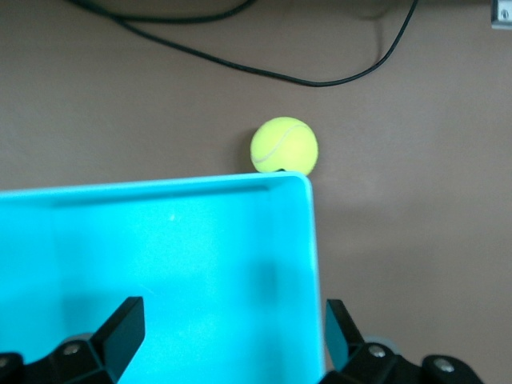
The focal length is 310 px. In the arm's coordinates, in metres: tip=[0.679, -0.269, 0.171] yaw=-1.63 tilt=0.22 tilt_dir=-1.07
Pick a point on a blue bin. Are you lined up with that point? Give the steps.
Blue bin: pixel (216, 251)
Where the gripper would land: (217, 249)
Offset right in the image ≈ -0.001 m
Offset up in the image ≈ -0.002 m
Image right, in the arm's axes = (cos(yaw), sin(yaw)) = (cos(-1.63), sin(-1.63)) = (-0.059, -0.998)
Image up, in the arm's axes = (-sin(yaw), cos(yaw)) = (0.998, -0.059)
Move = offset right × image right + offset up × image up = -0.001 × (-0.059, -0.998) + (-0.002) × (0.998, -0.059) = (-0.002, 0.001) m
Goal = tip + move = (0.679, -0.269) + (-0.002, 0.001) = (0.677, -0.268) m
Distance to move = √((-0.002)² + 0.001²) = 0.002 m
Lined up (within 0.02 m)? 0.002 < 0.02, so yes
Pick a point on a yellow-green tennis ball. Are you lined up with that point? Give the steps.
Yellow-green tennis ball: pixel (283, 144)
Where the gripper would land: (217, 249)
Offset right in the image ≈ 0.062 m
Offset up in the image ≈ 0.106 m
Image right, in the arm's axes = (cos(yaw), sin(yaw)) = (cos(-1.63), sin(-1.63)) = (-0.059, -0.998)
Image up, in the arm's axes = (-sin(yaw), cos(yaw)) = (0.998, -0.059)
Move = offset right × image right + offset up × image up = 0.062 × (-0.059, -0.998) + 0.106 × (0.998, -0.059) = (0.102, -0.068) m
Goal = tip + move = (0.679, -0.269) + (0.102, -0.068) = (0.781, -0.337) m
Distance to move = √(0.102² + (-0.068)²) = 0.123 m
Lined up (within 0.02 m)? 0.123 ≥ 0.02, so no
